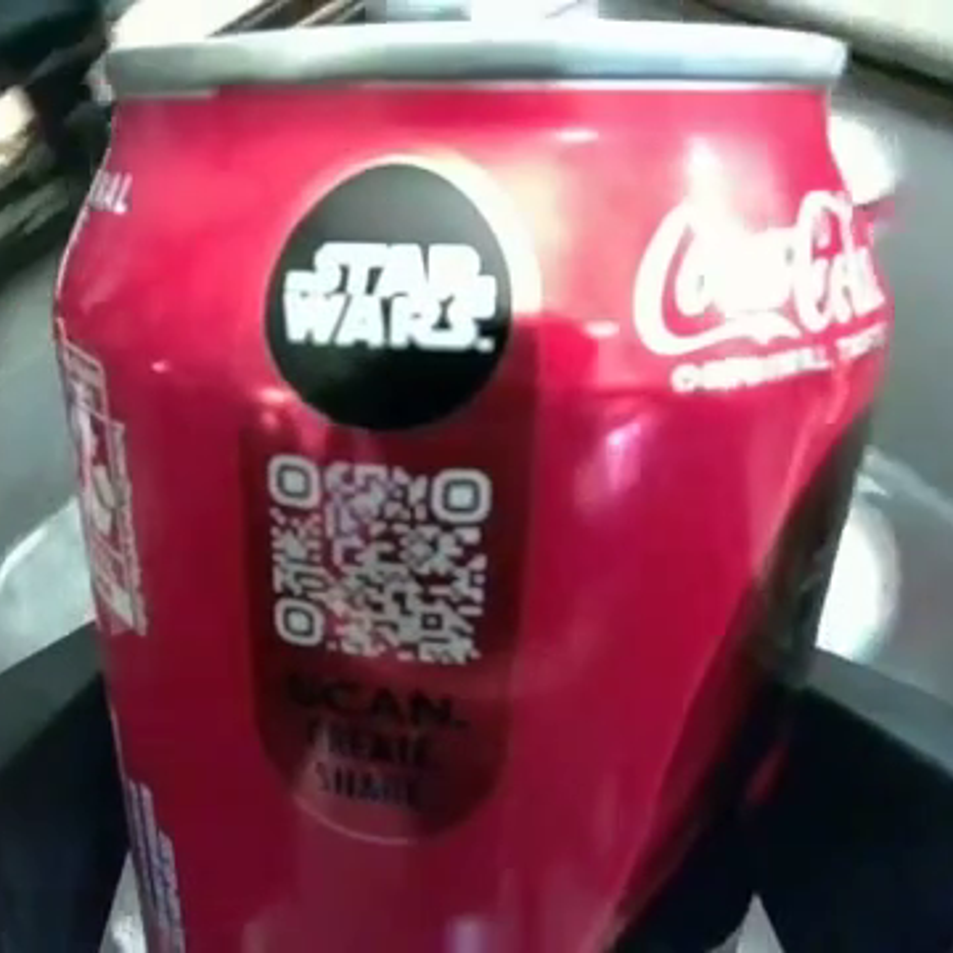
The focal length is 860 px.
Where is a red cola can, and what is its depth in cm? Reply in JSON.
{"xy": [477, 303], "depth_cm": 5.4}
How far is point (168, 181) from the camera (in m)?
0.06
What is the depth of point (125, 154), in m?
0.06
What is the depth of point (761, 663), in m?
0.07
